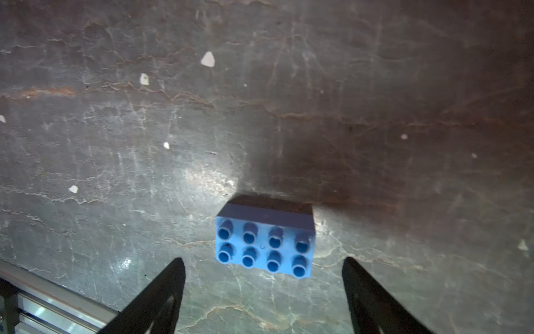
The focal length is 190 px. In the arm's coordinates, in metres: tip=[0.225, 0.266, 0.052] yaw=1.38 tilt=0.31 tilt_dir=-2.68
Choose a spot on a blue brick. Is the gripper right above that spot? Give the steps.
Blue brick: pixel (266, 239)
Where the gripper would land: (271, 245)
Error right in the picture: about -0.004 m
Error up in the picture: about 0.001 m
Picture right, in the arm's axes = (cos(yaw), sin(yaw)) = (cos(1.38), sin(1.38)) = (0.190, 0.982)
Picture up, in the arm's axes = (-sin(yaw), cos(yaw)) = (-0.982, 0.190)
Move = error right * picture right + error up * picture up = -0.004 * (0.190, 0.982) + 0.001 * (-0.982, 0.190) = (-0.002, -0.004) m
Target = tip + move = (0.225, 0.266) + (-0.002, -0.004) = (0.223, 0.262) m
Length of the move = sqrt((-0.002)^2 + (-0.004)^2) = 0.004 m
Lined up (within 0.02 m)? 0.004 < 0.02, so yes
